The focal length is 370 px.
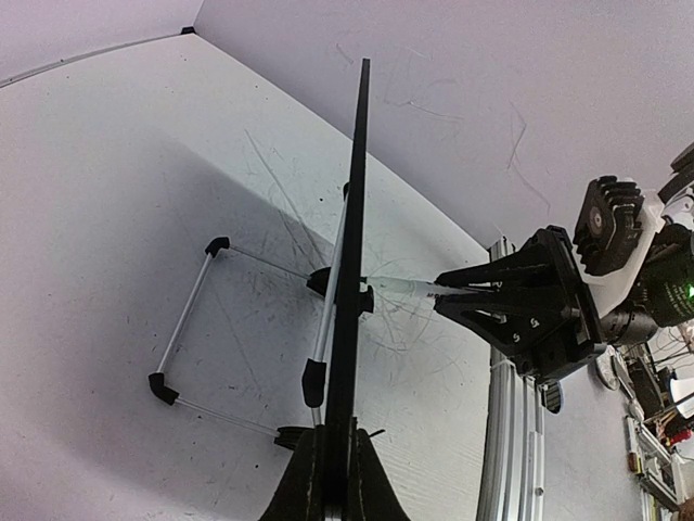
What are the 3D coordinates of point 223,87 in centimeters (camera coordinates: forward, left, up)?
(52.2, 17.8, 26.1)

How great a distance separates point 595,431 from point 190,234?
714mm

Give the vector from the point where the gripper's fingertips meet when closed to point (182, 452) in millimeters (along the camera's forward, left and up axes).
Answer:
(119, 106, -83)

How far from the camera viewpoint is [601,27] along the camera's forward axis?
40.9 centimetres

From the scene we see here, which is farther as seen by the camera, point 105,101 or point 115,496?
point 105,101

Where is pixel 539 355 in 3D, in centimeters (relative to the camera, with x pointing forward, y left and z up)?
(22.3, -13.9, -7.0)

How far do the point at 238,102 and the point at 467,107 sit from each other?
0.38 metres

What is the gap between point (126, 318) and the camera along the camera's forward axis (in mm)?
247

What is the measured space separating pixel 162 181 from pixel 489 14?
21.09 inches

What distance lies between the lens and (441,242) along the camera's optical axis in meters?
0.58

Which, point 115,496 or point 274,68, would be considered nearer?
point 115,496

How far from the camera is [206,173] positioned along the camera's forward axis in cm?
38.8

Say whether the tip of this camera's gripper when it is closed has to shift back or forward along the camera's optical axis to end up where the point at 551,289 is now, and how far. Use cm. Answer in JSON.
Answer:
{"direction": "forward", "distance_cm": 11.1}

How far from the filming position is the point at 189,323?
0.28 metres

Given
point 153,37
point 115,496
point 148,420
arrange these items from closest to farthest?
1. point 115,496
2. point 148,420
3. point 153,37

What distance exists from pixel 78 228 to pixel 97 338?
0.337 ft

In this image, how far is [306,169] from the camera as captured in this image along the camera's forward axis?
0.50 meters

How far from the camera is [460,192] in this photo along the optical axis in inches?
25.65

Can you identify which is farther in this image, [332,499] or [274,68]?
[274,68]

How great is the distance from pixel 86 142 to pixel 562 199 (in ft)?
2.40

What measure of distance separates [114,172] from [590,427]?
0.80m

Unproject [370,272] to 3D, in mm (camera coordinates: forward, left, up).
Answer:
(433, -38, -23)

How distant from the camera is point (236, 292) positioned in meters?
0.32

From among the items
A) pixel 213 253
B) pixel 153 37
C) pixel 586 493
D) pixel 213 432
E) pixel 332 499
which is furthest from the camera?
pixel 153 37

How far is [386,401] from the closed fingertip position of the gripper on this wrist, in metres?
0.26

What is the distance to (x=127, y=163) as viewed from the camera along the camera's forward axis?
0.33m

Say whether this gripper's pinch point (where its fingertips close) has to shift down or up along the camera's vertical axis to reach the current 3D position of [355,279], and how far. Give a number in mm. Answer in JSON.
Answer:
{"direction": "up", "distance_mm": 45}
